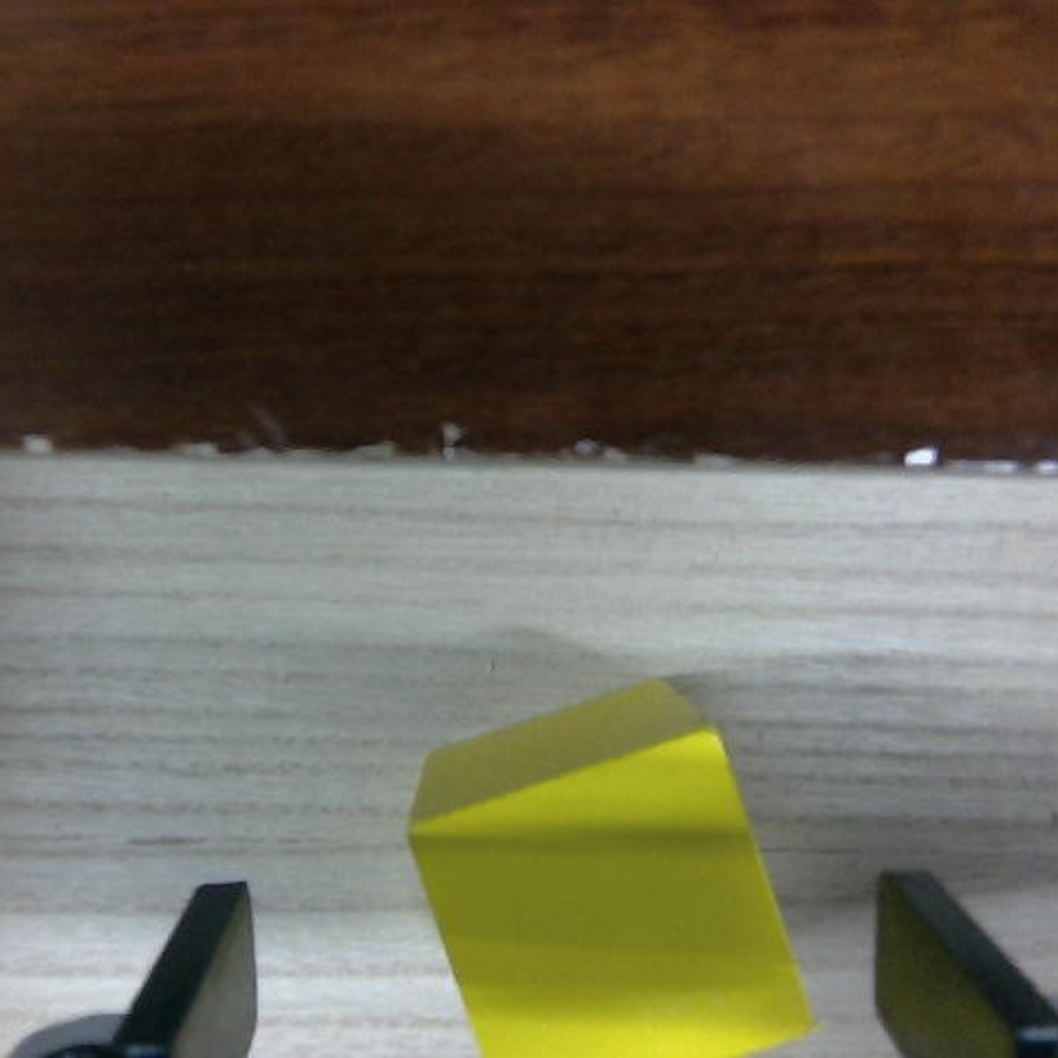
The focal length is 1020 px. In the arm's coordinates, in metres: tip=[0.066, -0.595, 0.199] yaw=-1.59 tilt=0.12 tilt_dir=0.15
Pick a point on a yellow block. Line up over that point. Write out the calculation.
Yellow block: at (616, 893)
Spot straight below the gripper: (556, 898)
Offset right in the picture ≈ 0.007 m
Offset up in the picture ≈ 0.007 m
Picture right, in the arm's axes = (cos(yaw), sin(yaw)) = (cos(-1.59), sin(-1.59)) = (-0.019, -1.000)
Picture up, in the arm's axes = (-sin(yaw), cos(yaw)) = (1.000, -0.019)
Move = offset right × picture right + offset up × picture up = 0.007 × (-0.019, -1.000) + 0.007 × (1.000, -0.019) = (0.007, -0.007) m
Target = tip + move = (0.066, -0.595) + (0.007, -0.007) = (0.073, -0.602) m
Distance to move = √(0.007² + (-0.007)²) = 0.010 m
Lined up before moving (within 0.02 m)? 0.010 < 0.02, so yes
